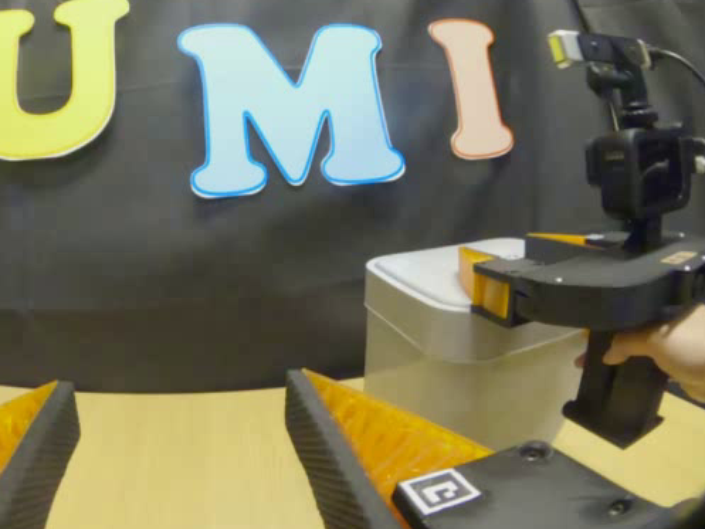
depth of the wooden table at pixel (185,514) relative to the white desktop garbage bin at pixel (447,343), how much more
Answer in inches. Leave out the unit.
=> 3.1
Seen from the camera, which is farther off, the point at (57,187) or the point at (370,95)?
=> point at (370,95)
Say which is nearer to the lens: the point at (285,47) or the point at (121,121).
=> point at (121,121)
